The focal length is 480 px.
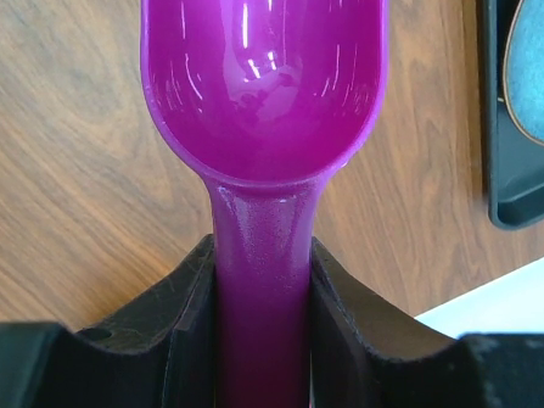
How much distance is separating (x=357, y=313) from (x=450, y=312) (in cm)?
52.2

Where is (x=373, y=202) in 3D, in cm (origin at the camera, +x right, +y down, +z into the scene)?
(8.3, -0.1, 39.3)

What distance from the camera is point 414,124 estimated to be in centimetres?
35.4

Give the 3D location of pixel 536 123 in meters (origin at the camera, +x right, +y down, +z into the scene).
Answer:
(0.198, -0.060, 0.355)

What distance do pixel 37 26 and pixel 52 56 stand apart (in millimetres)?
17

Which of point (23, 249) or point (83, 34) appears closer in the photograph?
point (83, 34)

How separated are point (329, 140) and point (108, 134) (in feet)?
0.694

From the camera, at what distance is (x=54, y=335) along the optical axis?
38mm

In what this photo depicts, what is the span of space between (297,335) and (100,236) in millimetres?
255

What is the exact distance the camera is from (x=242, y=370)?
4.43 inches

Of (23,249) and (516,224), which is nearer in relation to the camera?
(23,249)

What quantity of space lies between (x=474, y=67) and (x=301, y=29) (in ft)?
0.863

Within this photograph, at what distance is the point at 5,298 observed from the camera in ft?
1.137

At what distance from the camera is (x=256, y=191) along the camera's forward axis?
0.105 meters

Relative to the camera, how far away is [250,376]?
113mm

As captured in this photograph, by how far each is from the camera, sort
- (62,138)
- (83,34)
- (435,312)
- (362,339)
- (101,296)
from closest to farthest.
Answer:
(362,339)
(83,34)
(62,138)
(101,296)
(435,312)

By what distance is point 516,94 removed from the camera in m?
0.331

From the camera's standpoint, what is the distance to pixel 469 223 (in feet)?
1.472

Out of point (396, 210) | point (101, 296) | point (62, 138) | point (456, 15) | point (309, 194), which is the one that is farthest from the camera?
point (396, 210)

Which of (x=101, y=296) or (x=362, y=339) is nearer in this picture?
(x=362, y=339)

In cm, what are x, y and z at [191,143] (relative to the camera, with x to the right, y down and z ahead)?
(-1.8, -1.4, 11.0)

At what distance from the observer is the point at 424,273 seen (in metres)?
0.478

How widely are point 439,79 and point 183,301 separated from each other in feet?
0.978
